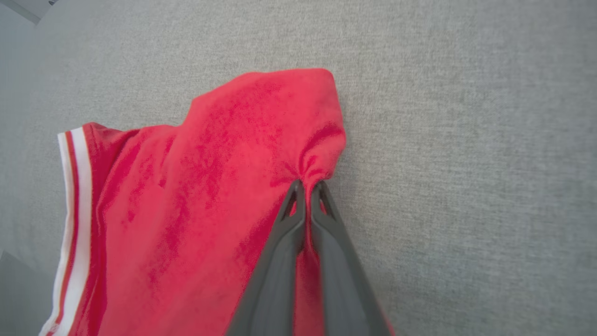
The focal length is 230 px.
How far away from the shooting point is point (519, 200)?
4.27 inches

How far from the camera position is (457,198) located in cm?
11.7

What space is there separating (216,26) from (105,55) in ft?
0.51

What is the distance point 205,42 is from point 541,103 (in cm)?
23.6

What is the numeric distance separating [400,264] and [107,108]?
285 mm

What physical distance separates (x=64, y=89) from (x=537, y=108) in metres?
0.44

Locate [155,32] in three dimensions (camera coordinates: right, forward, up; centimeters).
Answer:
(-14.5, 22.9, 13.7)

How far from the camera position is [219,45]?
0.19 m

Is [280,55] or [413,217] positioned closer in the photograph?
[413,217]

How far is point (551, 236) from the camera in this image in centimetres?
10.2

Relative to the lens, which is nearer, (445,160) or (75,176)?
(445,160)

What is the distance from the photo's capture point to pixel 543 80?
0.12 m

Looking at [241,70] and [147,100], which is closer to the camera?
[241,70]

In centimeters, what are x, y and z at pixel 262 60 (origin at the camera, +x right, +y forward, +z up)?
(-2.6, 17.3, 8.0)

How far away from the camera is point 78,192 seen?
162mm

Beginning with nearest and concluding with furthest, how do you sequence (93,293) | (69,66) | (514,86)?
(514,86), (93,293), (69,66)

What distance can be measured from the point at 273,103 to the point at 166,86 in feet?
0.42

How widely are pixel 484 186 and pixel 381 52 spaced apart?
9.9 centimetres

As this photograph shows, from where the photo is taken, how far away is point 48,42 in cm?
33.3

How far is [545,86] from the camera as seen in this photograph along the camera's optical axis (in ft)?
0.38

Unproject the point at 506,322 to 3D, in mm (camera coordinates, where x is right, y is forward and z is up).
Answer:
(98, 102, -73)

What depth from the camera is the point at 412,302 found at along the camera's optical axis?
0.379ft

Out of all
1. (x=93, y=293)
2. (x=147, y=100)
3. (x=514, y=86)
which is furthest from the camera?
(x=147, y=100)
